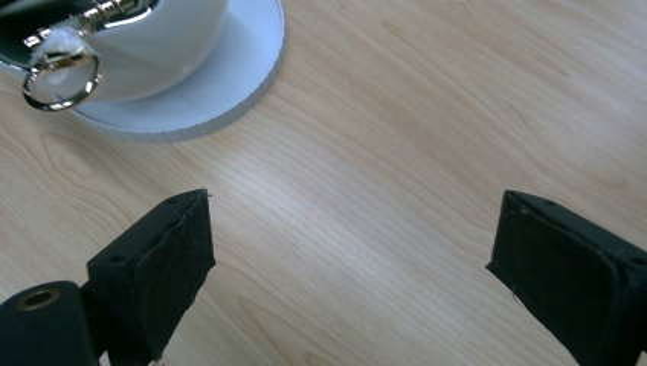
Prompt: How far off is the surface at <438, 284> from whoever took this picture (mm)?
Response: I'd say 205 millimeters.

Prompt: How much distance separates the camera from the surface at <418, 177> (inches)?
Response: That's 8.9 inches.

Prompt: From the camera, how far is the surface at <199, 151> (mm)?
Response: Looks like 218 millimeters.

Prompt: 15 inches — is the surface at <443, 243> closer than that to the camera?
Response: Yes

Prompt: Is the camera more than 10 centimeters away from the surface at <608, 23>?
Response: Yes

